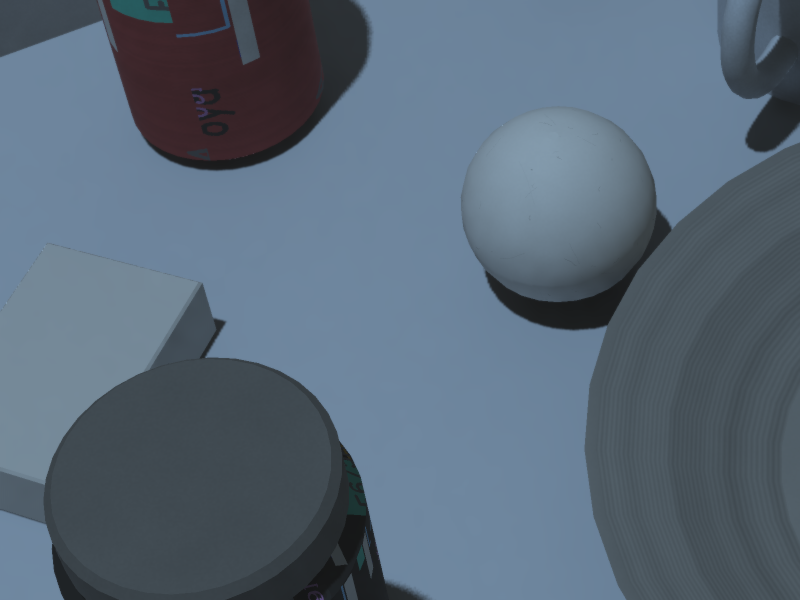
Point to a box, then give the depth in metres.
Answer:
[81, 352], 0.553 metres

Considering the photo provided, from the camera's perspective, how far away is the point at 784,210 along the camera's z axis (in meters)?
0.565

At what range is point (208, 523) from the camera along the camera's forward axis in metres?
0.398

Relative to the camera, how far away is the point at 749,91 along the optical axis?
0.578 meters

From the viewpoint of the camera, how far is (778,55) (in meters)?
0.595

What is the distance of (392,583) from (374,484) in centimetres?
3.3

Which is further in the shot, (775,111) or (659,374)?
(775,111)

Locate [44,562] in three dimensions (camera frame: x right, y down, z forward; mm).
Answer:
(-99, 73, 537)

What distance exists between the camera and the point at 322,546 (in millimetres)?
400

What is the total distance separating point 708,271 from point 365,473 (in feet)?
0.373

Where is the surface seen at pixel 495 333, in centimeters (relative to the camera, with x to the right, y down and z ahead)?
(2.8, 1.0, 57.1)

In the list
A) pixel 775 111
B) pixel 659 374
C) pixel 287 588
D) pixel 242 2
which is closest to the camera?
pixel 287 588

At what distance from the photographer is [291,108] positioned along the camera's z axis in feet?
2.031

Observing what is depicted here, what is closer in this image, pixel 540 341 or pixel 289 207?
pixel 540 341

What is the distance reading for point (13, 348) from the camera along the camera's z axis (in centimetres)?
55.7

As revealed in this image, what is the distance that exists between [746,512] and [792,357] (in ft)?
0.182

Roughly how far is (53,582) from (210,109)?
0.159 metres

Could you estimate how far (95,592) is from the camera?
39.5 cm
